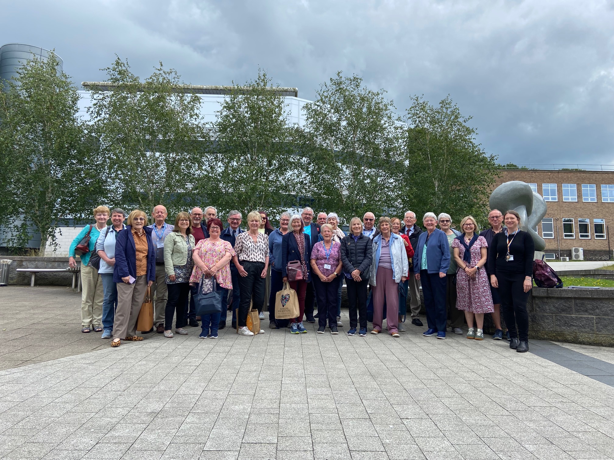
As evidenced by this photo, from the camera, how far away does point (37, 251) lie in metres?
17.9

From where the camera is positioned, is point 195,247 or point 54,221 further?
point 54,221

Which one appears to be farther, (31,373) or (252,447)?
(31,373)

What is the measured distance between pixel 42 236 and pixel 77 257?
1051cm

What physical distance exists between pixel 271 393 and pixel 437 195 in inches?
847

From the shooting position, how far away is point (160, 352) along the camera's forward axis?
18.7ft

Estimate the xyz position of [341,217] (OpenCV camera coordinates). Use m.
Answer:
(1.76, -0.61, 21.64)

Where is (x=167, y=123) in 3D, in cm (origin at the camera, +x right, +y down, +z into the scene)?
(-627, -480, 1920)

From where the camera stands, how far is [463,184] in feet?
80.2

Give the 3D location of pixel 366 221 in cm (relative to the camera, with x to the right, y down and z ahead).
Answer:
(110, -16, 791)

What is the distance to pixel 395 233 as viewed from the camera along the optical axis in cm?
780

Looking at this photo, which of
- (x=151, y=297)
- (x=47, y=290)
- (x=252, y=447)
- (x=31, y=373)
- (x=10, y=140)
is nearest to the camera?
(x=252, y=447)

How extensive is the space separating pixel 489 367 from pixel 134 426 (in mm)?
4026

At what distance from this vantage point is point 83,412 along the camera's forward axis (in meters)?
3.46

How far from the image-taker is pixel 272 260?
8016mm

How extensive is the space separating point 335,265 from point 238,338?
6.58ft

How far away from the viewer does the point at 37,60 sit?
18891 millimetres

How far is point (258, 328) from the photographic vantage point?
7094 millimetres

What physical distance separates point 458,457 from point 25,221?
19.5 m

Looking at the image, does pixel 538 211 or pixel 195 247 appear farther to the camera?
pixel 538 211

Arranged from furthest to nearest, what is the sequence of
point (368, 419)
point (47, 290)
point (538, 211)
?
point (47, 290), point (538, 211), point (368, 419)

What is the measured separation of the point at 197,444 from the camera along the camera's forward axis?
114 inches

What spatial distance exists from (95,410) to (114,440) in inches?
27.7
